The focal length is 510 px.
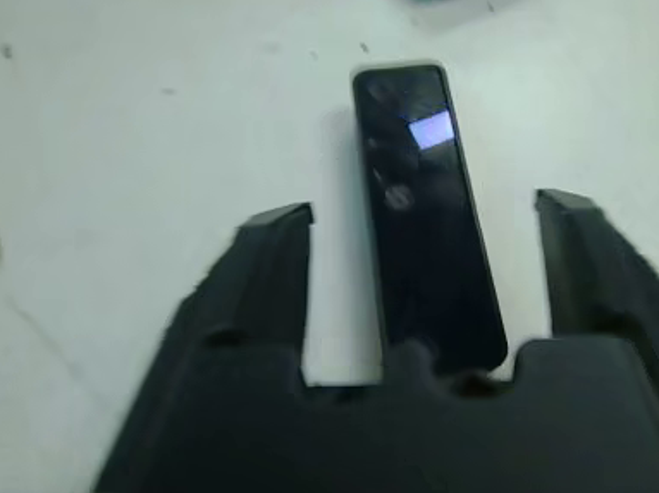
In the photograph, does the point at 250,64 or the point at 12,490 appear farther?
the point at 250,64

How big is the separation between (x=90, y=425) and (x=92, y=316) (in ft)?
0.09

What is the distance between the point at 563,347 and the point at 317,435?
31 mm

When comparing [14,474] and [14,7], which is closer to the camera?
[14,474]

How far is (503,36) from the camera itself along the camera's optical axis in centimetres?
16.2

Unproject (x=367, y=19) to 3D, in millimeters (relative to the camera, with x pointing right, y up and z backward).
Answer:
(13, 78, -173)

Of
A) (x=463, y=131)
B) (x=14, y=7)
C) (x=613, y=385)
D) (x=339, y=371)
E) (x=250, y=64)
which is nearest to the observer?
(x=613, y=385)

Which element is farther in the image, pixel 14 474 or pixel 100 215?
pixel 100 215

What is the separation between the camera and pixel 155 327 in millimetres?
140

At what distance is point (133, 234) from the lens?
15.2 cm

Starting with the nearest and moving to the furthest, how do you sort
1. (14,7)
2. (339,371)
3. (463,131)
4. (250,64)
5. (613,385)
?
(613,385) < (339,371) < (463,131) < (250,64) < (14,7)

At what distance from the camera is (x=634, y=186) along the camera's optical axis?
134 millimetres

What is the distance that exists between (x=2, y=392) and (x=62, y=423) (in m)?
0.02

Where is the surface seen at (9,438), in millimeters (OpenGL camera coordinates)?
(-74, -45, -135)

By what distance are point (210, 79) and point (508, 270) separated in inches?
4.38

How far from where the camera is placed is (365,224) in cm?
14.3

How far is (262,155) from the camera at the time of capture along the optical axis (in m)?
0.16

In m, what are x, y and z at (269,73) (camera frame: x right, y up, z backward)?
(-0.019, 0.056, -0.169)

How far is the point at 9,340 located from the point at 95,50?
9.6 cm

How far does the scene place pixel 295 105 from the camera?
0.16 m

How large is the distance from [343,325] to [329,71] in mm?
84

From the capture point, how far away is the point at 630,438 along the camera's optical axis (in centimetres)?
4.9

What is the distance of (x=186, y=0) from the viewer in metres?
0.19
